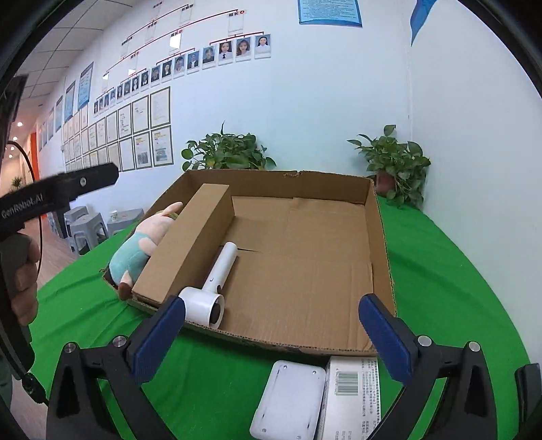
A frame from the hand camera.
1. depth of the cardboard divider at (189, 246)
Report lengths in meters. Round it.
~0.30 m.
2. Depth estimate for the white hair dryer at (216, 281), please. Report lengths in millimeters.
~296 mm.
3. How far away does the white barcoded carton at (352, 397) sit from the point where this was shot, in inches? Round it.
~6 in.
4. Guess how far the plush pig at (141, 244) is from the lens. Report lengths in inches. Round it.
~12 in.
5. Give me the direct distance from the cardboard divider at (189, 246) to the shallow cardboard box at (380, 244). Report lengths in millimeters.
~306 mm.
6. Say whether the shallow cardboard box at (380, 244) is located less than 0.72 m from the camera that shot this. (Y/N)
Y.
